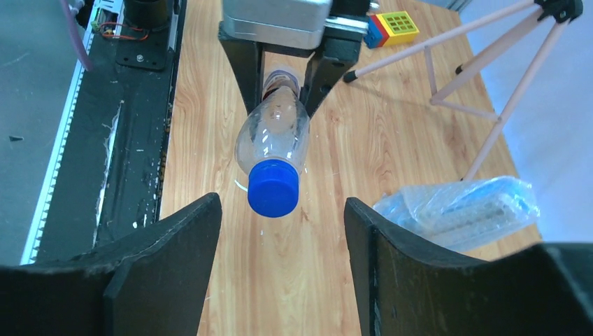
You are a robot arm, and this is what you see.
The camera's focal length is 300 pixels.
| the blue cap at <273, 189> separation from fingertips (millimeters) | 20 |
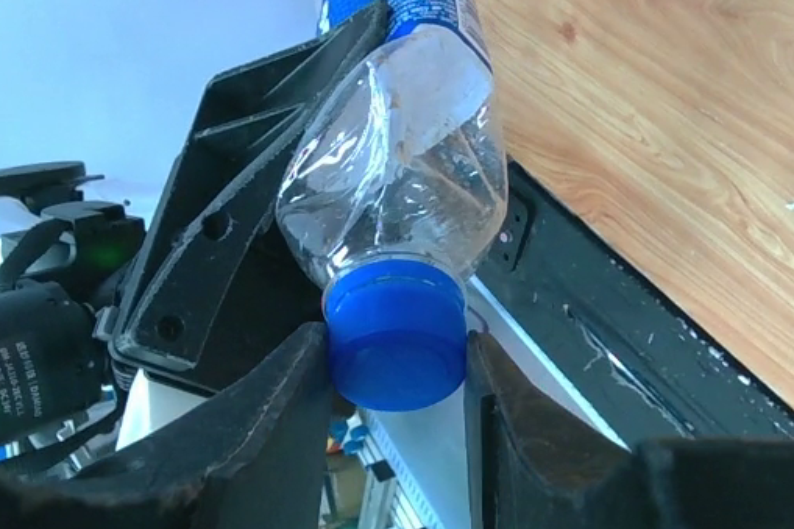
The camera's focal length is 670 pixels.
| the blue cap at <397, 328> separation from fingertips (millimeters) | 19 |
